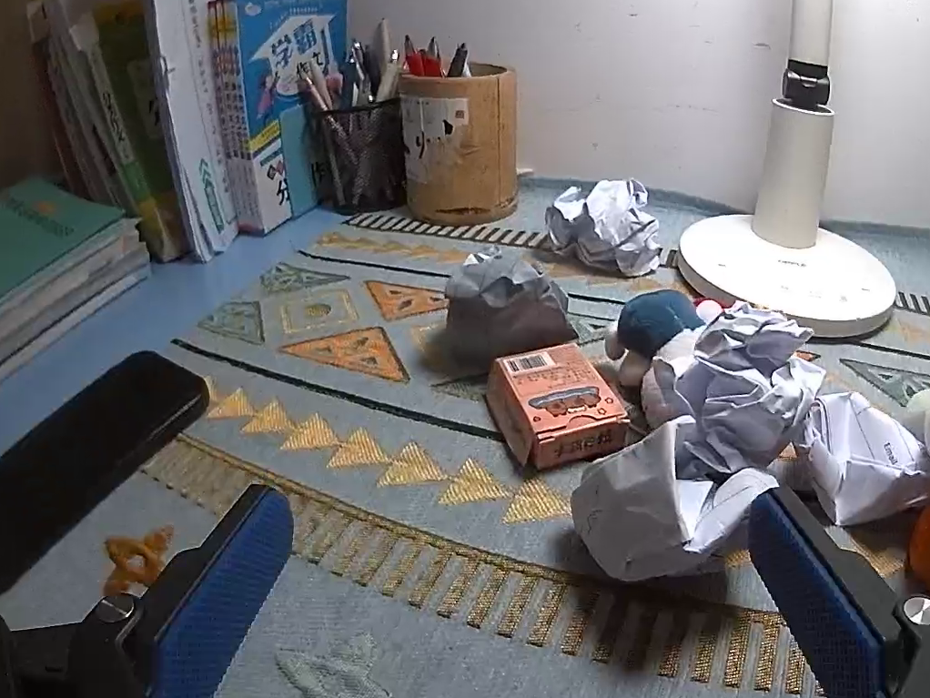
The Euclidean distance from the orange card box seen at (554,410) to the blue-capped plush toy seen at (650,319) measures 5.6 centimeters.
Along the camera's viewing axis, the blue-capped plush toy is 23.1 centimeters out.
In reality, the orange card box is 5.1 centimeters wide.
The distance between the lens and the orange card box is 22.1 centimeters.
